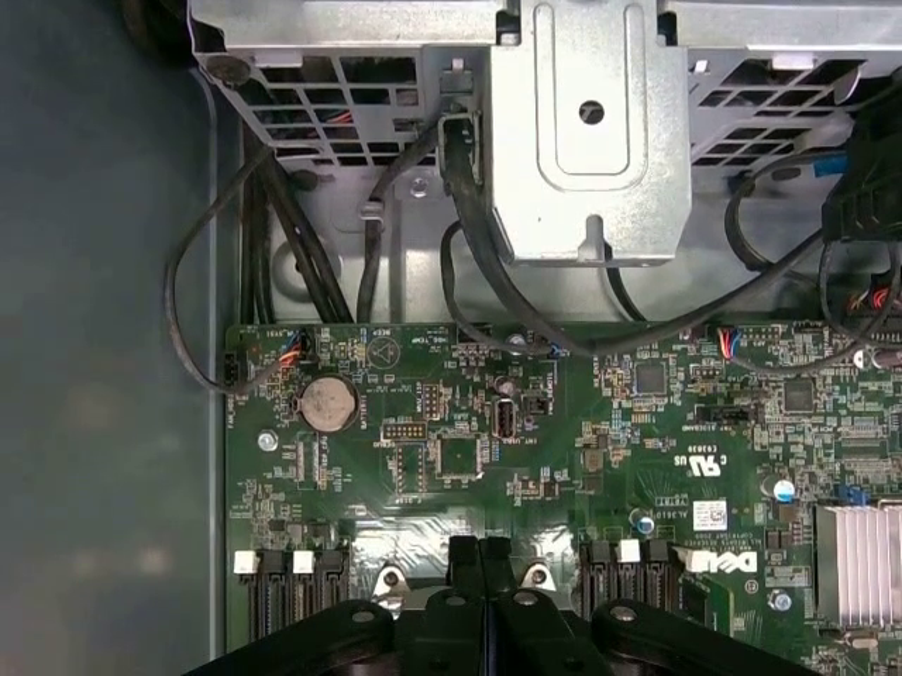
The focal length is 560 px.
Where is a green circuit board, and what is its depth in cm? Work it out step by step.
Position in the image: (550, 451)
Endpoints: (227, 413), (814, 509)
Span in pixels = sqrt((814 - 227)^2 + (509 - 413)^2) = 595 px
Physical span ≈ 22.8 cm
Depth = focal length * physical span / span in pixels = 560 * 22.8 / 595 = 21.5 cm
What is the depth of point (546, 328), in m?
0.173
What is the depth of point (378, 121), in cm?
18.0
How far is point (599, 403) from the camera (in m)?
0.214
